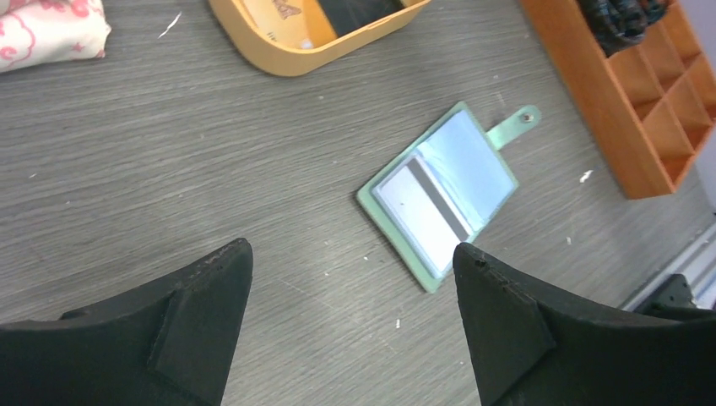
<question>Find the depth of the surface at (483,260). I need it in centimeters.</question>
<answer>11.7 cm.</answer>
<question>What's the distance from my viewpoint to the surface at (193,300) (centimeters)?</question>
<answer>9.6 cm.</answer>
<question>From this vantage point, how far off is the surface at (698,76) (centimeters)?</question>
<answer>52.2 cm.</answer>
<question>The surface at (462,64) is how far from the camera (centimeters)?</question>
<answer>36.8 cm.</answer>
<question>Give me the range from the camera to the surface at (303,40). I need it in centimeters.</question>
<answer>27.8 cm.</answer>
